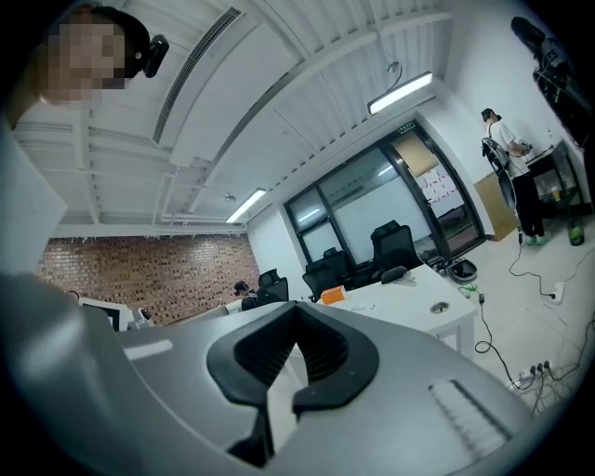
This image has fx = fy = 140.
What's the range from the camera to pixel column 405, row 174 (metres)? No need to be exact. Just the number.
Answer:
2.1
Tell me the distance from the camera to pixel column 246, row 281. (in metres) No need to be exact. Just the number.
Answer:
3.2
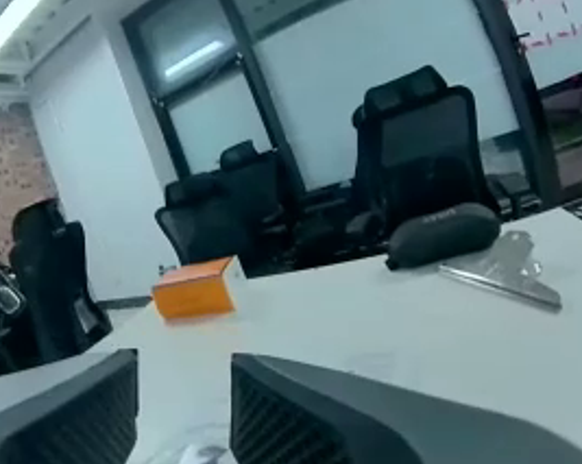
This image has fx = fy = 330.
What's the range from the camera to pixel column 328, row 232 (metres)? No need to be exact. Just the number.
Answer:
1.9
Tell me the distance from the camera to pixel column 195, row 160. (in metres) No need to be exact. Just the number.
Answer:
2.7
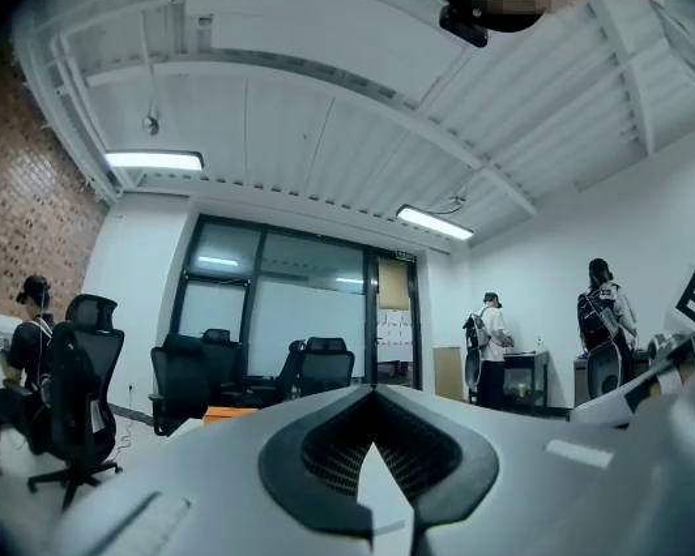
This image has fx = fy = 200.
What's the range from the camera to pixel column 485, row 175 (metres)? No need to be exact. Just the number.
Answer:
1.7
Tell me the distance from the camera to pixel column 467, row 400. (in metres) No need to be exact. Just the number.
Answer:
2.4
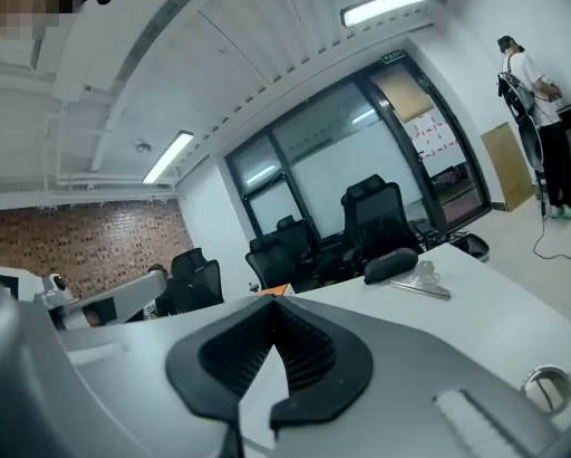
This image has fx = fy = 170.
What's the range from the camera to pixel column 263, row 218 (metres)? No need to be exact. Just the number.
Answer:
2.8
Tell me the distance from the camera to pixel column 364, row 167. (in metres) No need to be exact. Just the number.
Answer:
2.1
